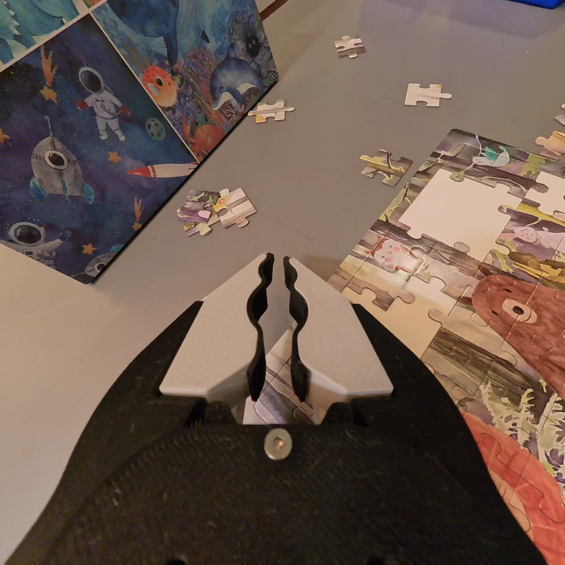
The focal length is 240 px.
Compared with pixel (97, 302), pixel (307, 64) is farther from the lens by 9.3cm.
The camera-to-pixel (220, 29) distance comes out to 21.5cm.
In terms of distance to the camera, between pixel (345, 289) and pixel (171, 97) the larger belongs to pixel (171, 97).
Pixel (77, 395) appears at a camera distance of 16.5cm.
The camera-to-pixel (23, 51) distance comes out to 13.8cm.
